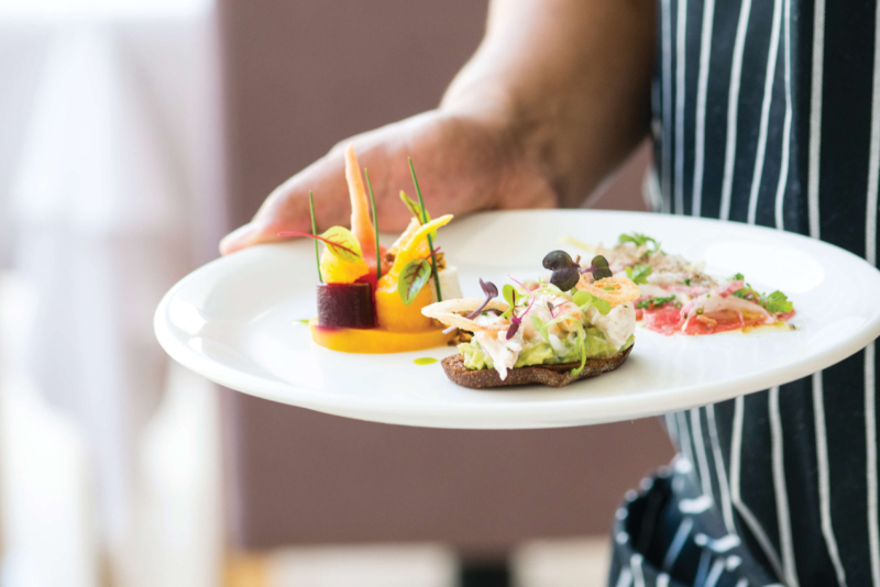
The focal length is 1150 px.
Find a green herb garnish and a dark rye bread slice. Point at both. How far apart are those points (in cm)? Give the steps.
Green herb garnish: at (429, 236), depth ≈ 51.7 cm
Dark rye bread slice: at (532, 372), depth ≈ 45.2 cm
Offset across the image ≈ 7.0 cm
Depth offset = 51.7 - 45.2 = 6.5 cm
Straight-line distance = √(offset across the image² + depth offset²) = √(7.0² + 6.5²) = 9.6 cm
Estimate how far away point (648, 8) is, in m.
0.715
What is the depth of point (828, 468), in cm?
55.2
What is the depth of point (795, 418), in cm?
55.3
